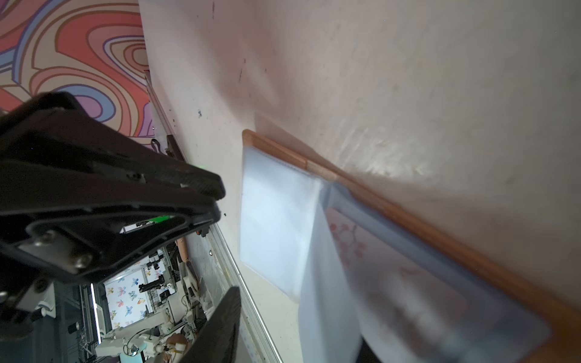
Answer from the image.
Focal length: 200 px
what is distance of the point at <141, 89> to the camera
[1] 18.8 cm [2] 26.5 cm [3] 37.2 cm [4] 52.2 cm
Answer: 4
Say whether the point at <169, 14> is located less than 37 cm from the camera that shot this.
[1] No [2] Yes
Answer: 2
Distance of the point at <344, 40> from the lens?
[1] 3.6 cm [2] 7.8 cm [3] 16.8 cm
Answer: 2
Which is farther away in this picture, the point at <201, 112> or the point at <124, 117>?
[1] the point at <124, 117> [2] the point at <201, 112>
Answer: 1
Along the viewing direction, how far away is the point at <326, 128>?
[1] 15.7 cm [2] 25.8 cm [3] 9.5 cm [4] 5.8 cm
Answer: 3
